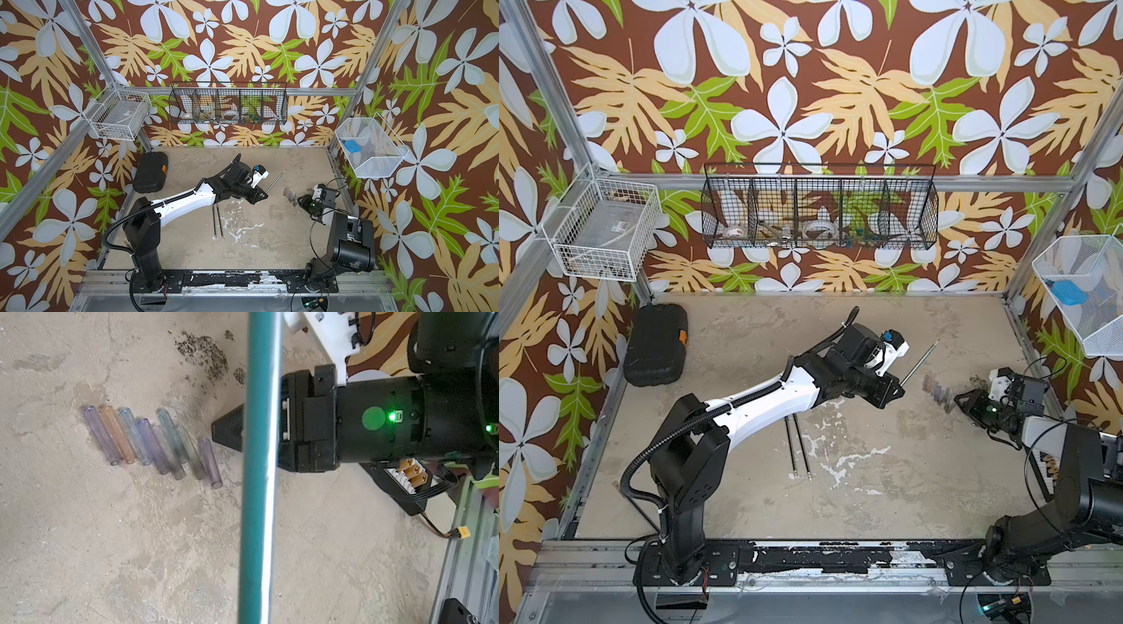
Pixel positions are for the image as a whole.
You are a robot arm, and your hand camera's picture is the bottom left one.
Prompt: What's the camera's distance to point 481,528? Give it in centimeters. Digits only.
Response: 50.5

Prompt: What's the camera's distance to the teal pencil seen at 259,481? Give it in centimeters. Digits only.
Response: 6.9

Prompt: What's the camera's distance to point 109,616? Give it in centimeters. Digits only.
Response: 23.1

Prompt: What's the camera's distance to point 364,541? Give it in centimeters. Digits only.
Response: 38.1

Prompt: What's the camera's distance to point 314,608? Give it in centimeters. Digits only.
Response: 31.4

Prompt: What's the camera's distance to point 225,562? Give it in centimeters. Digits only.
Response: 29.0

